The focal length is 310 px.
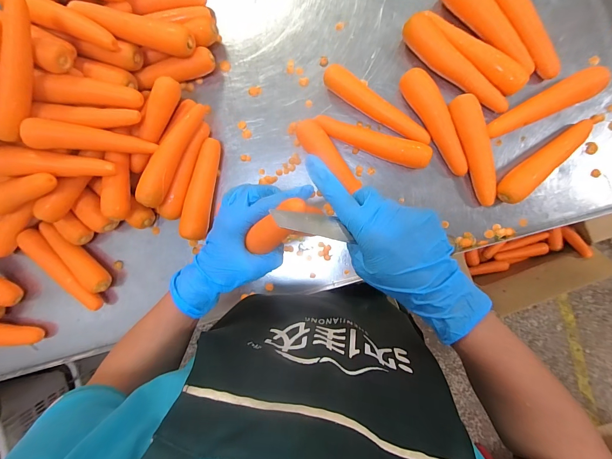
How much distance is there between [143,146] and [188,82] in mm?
142

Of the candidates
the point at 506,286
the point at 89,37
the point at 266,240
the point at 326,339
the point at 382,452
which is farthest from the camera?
the point at 506,286

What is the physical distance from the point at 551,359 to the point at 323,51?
4.724 feet

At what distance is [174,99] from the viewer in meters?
0.50

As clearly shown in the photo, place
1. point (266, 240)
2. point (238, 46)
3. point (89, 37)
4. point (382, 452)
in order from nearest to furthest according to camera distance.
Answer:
1. point (382, 452)
2. point (266, 240)
3. point (89, 37)
4. point (238, 46)

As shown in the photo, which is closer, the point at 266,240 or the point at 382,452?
the point at 382,452

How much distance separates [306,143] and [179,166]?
21.5cm

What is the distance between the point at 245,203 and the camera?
13.33 inches

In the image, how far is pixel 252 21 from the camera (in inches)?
21.45

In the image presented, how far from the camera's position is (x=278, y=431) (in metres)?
0.22

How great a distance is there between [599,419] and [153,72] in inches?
73.93

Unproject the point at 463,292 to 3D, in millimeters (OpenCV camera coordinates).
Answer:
(136, 54, 266)

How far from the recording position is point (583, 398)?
1.22 metres

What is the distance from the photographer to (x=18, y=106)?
1.442 ft

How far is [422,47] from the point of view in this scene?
1.601 feet

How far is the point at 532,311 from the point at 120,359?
1444 millimetres

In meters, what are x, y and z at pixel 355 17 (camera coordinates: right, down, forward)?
(0.085, -0.361, 0.525)

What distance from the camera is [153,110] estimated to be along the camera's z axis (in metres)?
0.49

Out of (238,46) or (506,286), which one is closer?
(238,46)

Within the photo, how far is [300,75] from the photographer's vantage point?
537 millimetres

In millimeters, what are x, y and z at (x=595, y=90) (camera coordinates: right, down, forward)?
(432, -207, 462)

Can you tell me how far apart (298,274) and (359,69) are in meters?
0.36

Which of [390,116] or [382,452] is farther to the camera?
[390,116]
